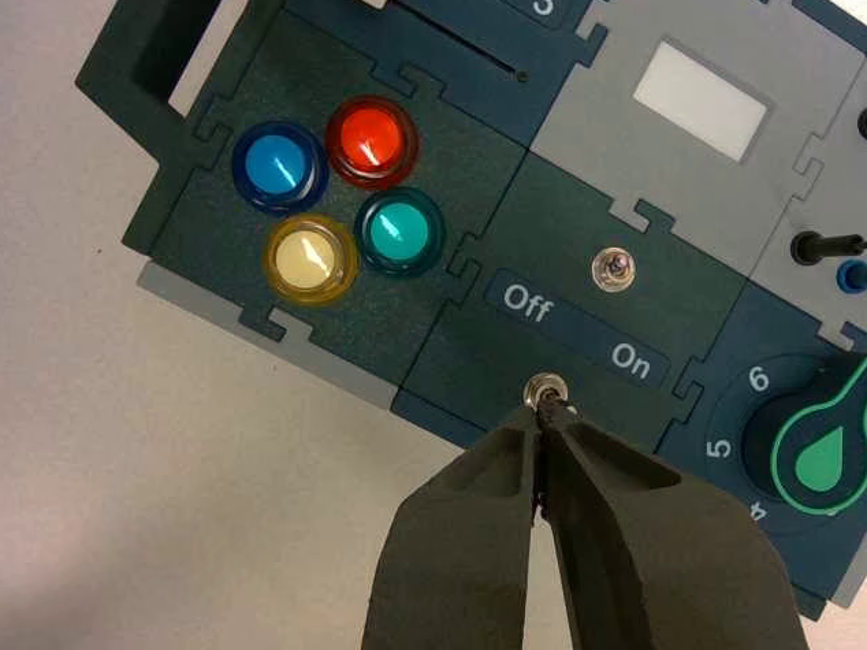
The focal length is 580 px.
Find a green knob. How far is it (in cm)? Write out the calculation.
Position in the image: (826, 449)
Edge pixels: (802, 510), (818, 373)
Size in the image = sqrt((818 - 802)^2 + (510 - 373)^2) = 138 px
Physical size ≈ 5.2 cm
Depth = focal length * physical size / size in the image = 580 * 5.2 / 138 = 21.9 cm
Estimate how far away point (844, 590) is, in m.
0.238
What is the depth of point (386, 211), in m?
0.200
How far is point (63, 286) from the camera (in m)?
0.205
